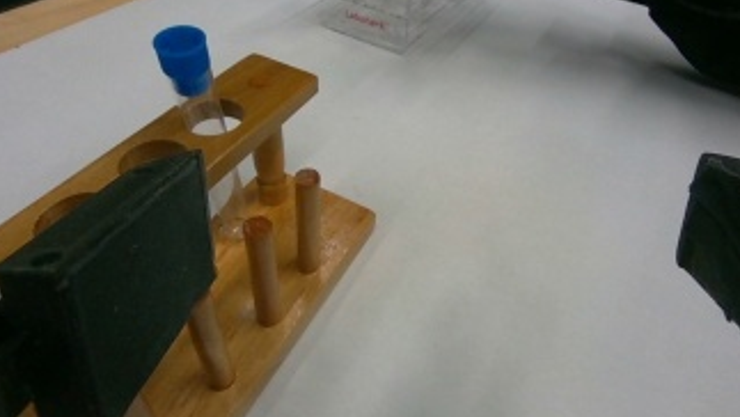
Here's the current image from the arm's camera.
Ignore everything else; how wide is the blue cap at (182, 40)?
approximately 14 mm
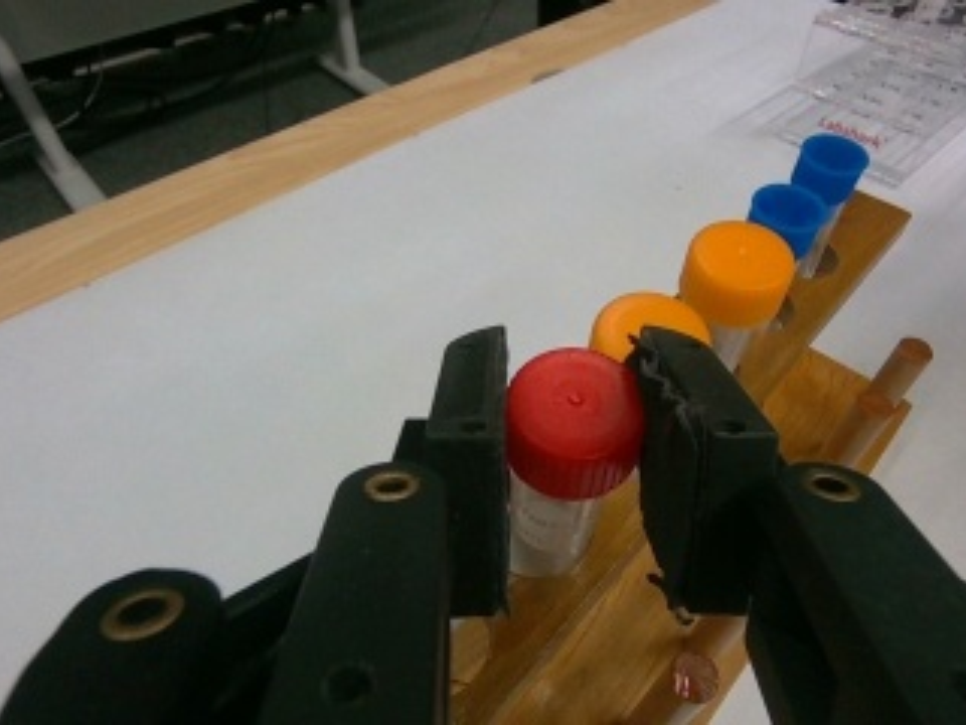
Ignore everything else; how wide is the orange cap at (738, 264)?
approximately 20 mm
